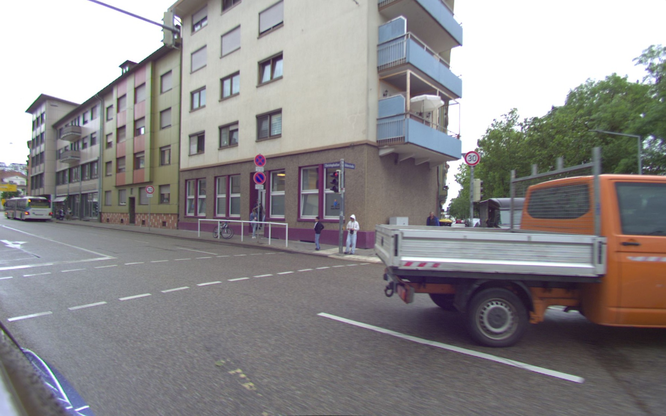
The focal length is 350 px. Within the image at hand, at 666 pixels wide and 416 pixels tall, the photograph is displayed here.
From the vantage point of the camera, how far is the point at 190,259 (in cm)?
1096

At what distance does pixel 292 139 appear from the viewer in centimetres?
1791

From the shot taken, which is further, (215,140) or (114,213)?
(114,213)

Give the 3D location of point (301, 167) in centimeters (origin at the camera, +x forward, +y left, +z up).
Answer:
(1733, 131, 192)

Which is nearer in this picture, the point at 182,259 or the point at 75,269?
the point at 75,269

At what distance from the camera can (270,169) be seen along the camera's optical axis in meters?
19.0

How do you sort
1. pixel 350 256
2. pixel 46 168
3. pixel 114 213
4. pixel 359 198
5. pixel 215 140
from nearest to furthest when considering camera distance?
pixel 350 256
pixel 359 198
pixel 215 140
pixel 114 213
pixel 46 168

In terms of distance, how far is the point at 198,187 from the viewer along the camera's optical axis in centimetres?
2461

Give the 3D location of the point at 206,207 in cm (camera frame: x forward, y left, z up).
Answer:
(2851, 1003, -2)

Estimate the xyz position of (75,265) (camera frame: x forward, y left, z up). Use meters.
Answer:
(9.41, 6.87, -1.54)

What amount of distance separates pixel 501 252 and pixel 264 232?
54.2 feet

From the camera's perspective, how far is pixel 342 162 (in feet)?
44.0

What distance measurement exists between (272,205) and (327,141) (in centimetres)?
523

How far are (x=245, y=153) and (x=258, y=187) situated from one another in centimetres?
473

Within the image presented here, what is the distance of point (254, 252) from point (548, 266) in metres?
11.7

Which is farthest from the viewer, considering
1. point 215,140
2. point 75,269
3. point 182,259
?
point 215,140

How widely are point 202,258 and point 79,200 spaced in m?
42.2

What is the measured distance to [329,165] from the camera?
45.4ft

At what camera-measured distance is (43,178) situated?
54542 mm

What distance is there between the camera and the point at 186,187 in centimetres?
2559

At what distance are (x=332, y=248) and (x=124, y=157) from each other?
2768 cm

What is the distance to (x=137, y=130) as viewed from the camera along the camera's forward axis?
31.6 m

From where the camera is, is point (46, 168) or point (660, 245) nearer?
point (660, 245)
